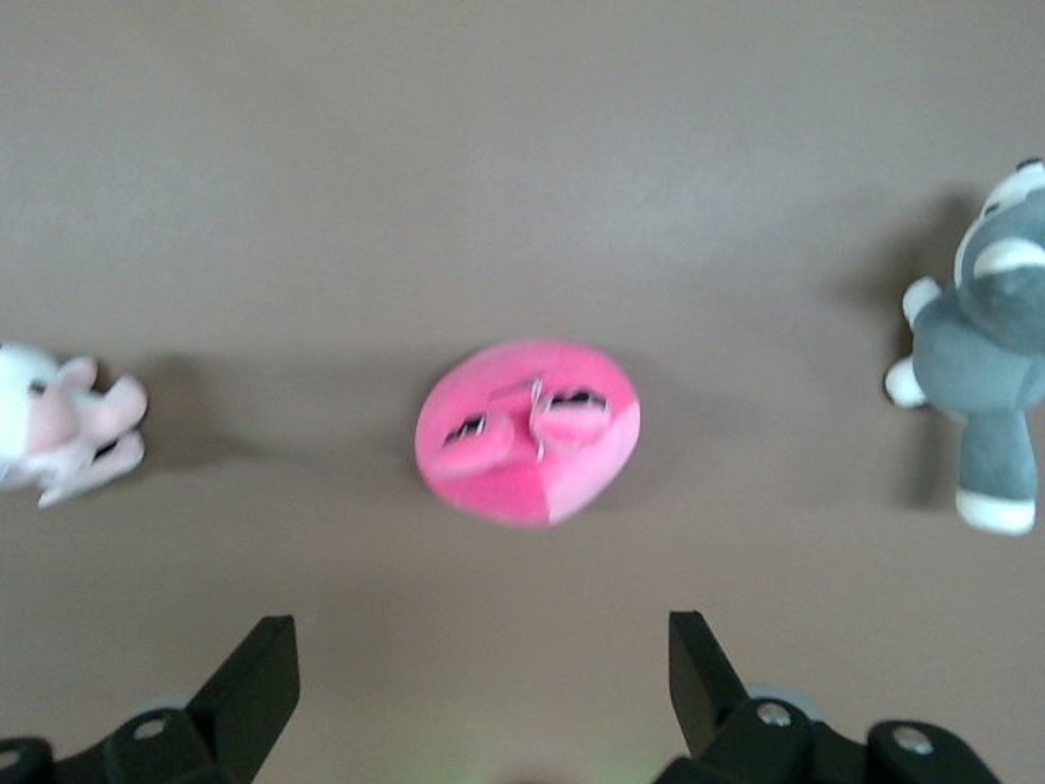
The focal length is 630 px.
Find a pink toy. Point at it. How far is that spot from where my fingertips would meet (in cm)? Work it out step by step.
Where the fingertips would meet: pixel (484, 624), depth ≈ 16.4 cm
Pink toy: pixel (528, 428), depth ≈ 44.3 cm
Ahead = object depth − fingertip depth = 44.3 − 16.4 = 27.9 cm
Right of the fingertips ≈ 1.2 cm
Down from the fingertips ≈ -3.6 cm
Distance = √(ahead² + right² + down²) = √(27.9² + 1.2² + (-3.6)²) = 28.2 cm
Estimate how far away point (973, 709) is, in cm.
63.1
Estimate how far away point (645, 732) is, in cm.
66.0
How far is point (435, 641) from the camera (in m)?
0.655
